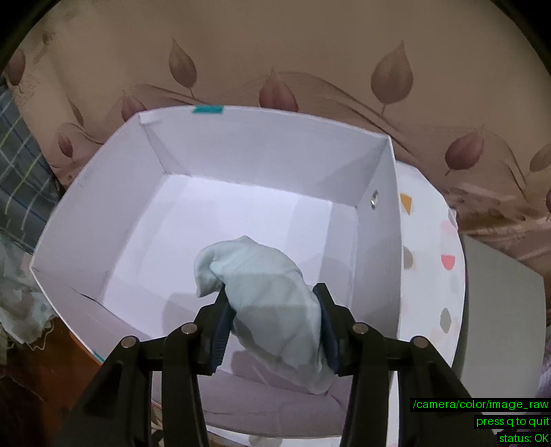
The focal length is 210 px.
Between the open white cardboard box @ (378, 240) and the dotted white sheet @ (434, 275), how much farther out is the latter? 45mm
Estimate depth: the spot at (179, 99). 284mm
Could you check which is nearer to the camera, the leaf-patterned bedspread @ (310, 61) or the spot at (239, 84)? the leaf-patterned bedspread @ (310, 61)
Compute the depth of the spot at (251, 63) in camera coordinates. 209mm
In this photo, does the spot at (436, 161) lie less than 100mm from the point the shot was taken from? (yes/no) no
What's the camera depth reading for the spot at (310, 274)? 214mm
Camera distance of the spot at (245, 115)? 184mm
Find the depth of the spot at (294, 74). 214mm
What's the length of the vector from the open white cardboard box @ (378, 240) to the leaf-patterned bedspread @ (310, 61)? 220mm
